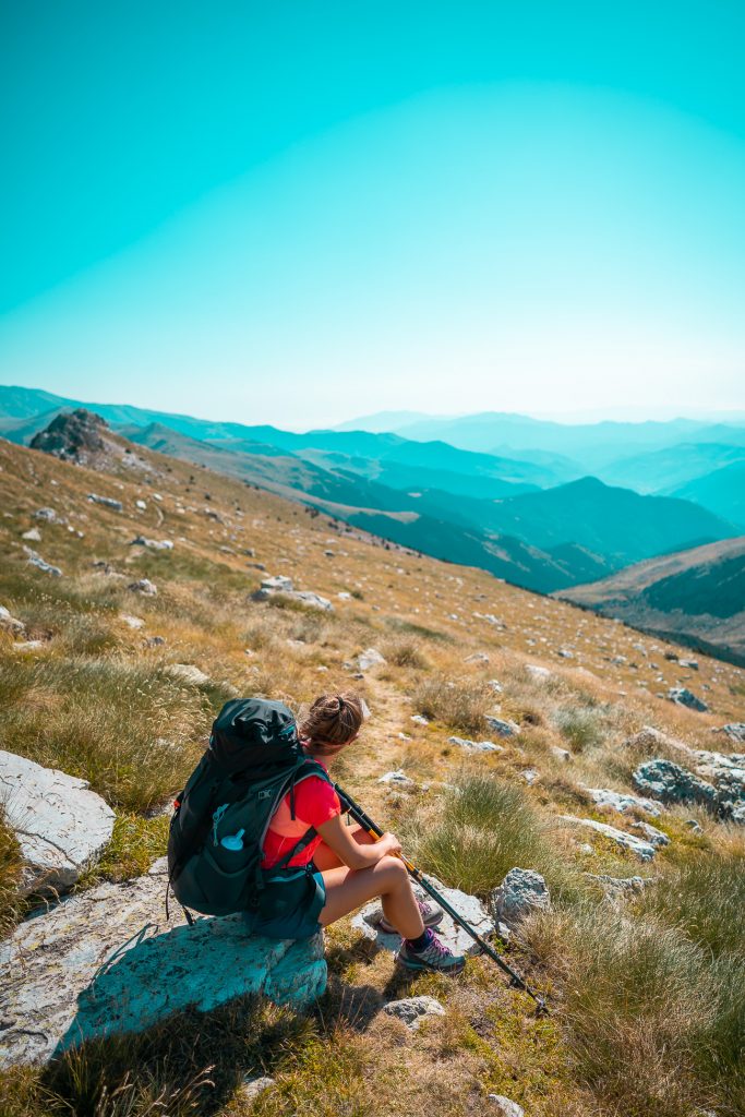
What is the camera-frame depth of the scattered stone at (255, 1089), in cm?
274.6
